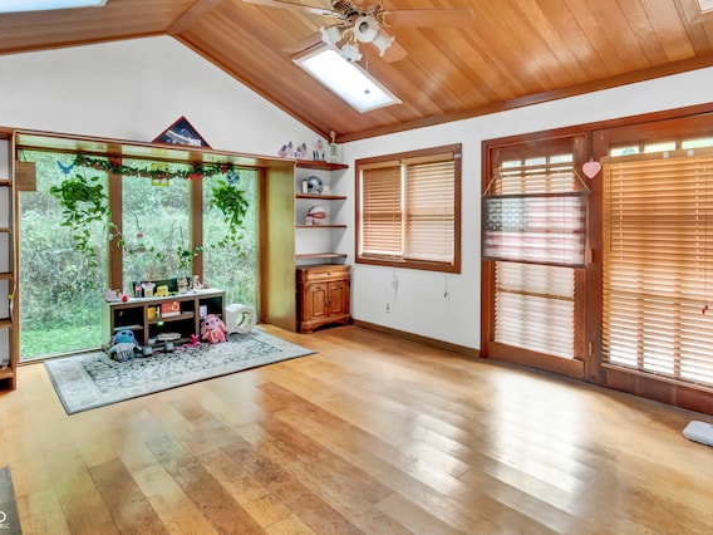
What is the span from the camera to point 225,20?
4.52m

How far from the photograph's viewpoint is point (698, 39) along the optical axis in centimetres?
305

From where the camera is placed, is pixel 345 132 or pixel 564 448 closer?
pixel 564 448

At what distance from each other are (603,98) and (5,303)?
18.2ft

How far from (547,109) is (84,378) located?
15.9ft

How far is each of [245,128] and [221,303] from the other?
7.02 ft

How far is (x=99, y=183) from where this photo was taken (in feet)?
16.4

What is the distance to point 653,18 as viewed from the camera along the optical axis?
3.00m

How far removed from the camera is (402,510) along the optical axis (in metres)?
2.23

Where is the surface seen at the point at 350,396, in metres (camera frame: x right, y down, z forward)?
(-0.04, 1.05, 3.72)

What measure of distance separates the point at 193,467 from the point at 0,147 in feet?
11.3

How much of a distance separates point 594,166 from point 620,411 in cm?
197

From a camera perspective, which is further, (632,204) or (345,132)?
(345,132)

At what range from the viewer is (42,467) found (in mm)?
2681

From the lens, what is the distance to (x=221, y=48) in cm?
504

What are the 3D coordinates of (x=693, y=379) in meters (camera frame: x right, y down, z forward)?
(2.52, 0.84, 3.31)

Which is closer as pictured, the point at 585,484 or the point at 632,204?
the point at 585,484

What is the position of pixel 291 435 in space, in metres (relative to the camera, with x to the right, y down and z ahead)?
(-0.43, 1.12, 3.05)

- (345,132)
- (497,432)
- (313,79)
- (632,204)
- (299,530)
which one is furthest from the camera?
(345,132)

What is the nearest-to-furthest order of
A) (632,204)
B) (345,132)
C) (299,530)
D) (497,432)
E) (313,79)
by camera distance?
(299,530), (497,432), (632,204), (313,79), (345,132)

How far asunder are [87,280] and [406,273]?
3548 mm

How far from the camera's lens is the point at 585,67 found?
11.9ft

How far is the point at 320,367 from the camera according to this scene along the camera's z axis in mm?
4469
